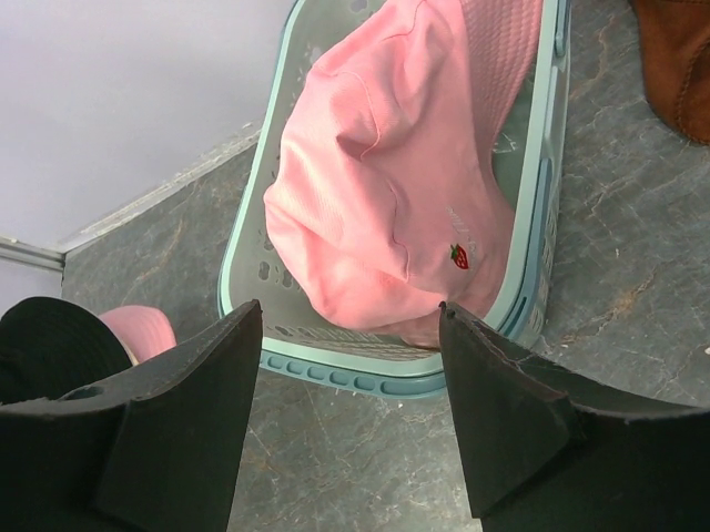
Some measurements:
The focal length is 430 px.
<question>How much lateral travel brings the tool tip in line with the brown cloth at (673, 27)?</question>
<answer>24.2 cm right</answer>
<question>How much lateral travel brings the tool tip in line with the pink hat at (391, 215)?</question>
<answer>2.0 cm right</answer>
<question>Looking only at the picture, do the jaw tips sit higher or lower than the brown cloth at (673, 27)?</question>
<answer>lower</answer>
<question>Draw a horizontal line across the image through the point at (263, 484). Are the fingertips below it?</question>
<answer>no</answer>
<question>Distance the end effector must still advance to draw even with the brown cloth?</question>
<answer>26.0 cm</answer>
